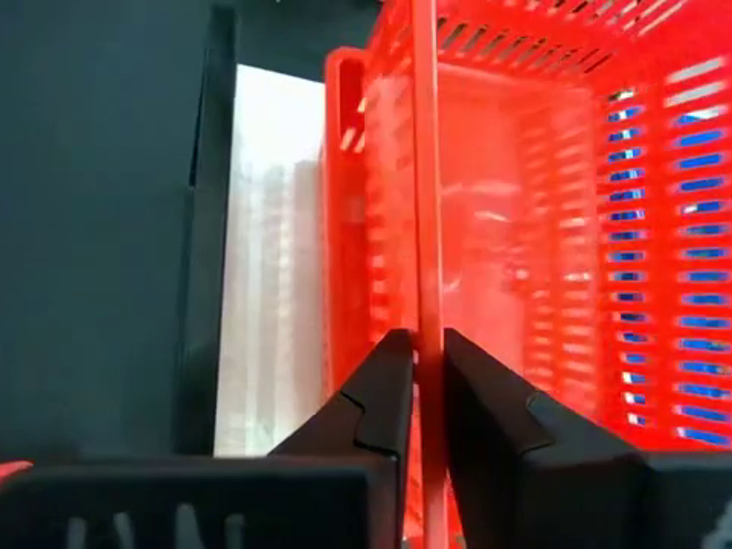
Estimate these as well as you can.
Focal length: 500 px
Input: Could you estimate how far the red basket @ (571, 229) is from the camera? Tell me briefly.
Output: 197 mm, roughly.
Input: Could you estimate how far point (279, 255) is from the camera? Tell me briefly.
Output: 200 mm, roughly.
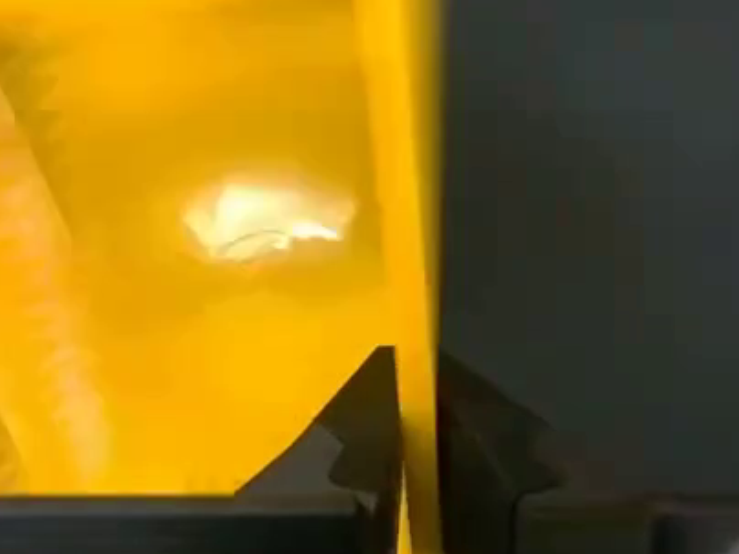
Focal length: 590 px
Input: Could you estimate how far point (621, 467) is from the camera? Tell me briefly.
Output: 281 mm, roughly.
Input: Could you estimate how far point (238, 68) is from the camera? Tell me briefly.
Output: 172 mm, roughly.
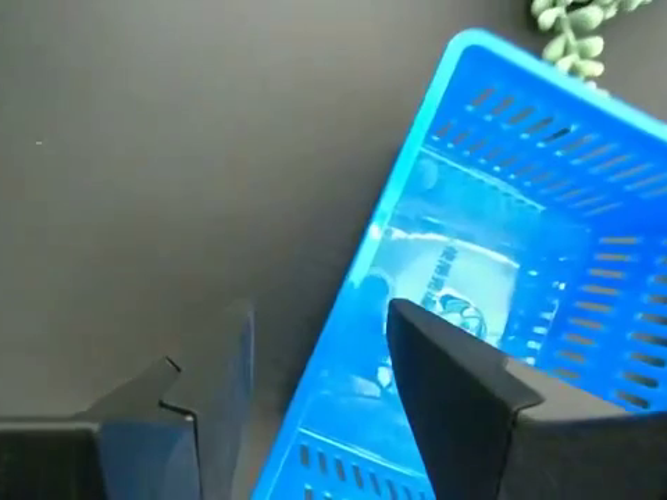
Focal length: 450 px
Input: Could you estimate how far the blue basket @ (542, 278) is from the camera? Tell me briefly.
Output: 198 mm, roughly.
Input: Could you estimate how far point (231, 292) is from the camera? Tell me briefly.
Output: 174 mm, roughly.
